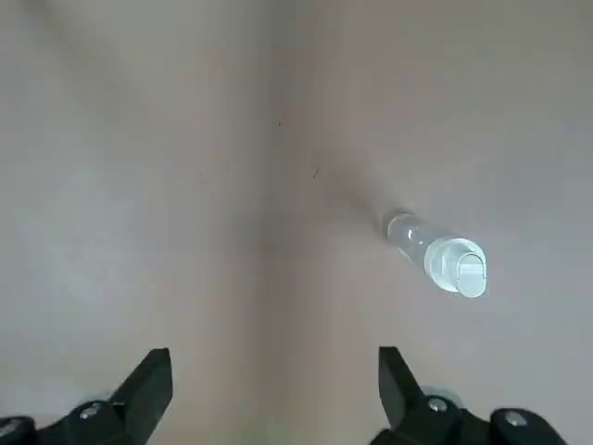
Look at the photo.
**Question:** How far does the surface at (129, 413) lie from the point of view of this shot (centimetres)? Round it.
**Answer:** The camera is 11cm from the surface at (129, 413).

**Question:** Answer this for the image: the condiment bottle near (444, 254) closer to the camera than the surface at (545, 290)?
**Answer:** Yes.

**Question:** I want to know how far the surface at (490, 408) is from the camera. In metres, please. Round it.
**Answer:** The depth is 0.64m.

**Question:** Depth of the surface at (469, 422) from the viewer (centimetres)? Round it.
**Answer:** The camera is 10cm from the surface at (469, 422).

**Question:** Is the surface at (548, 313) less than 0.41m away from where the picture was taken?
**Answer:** No.

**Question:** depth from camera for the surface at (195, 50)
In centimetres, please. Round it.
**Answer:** About 57cm from the camera.

